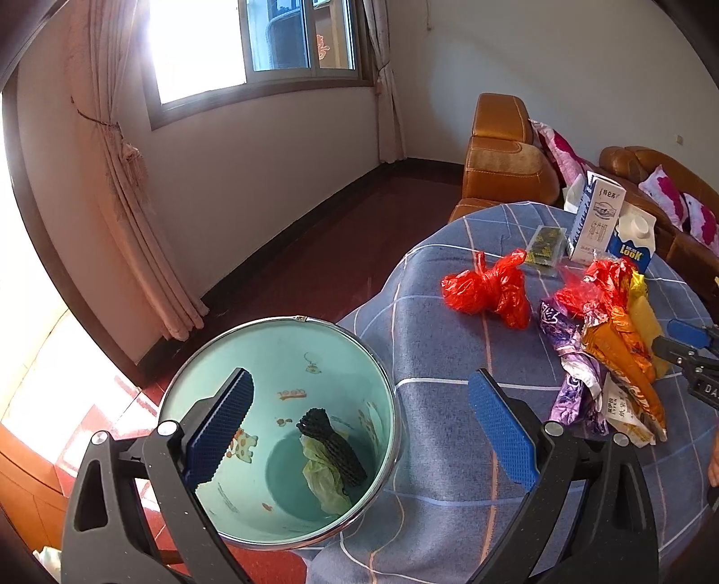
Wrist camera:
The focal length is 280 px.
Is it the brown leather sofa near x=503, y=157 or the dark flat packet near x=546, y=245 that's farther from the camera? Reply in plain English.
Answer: The brown leather sofa is further away.
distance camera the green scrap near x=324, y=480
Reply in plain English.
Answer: 302 mm from the camera.
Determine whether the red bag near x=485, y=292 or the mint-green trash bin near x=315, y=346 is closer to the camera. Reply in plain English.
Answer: It looks like the red bag is nearer.
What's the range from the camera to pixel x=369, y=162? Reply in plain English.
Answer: Maybe 2132 mm.
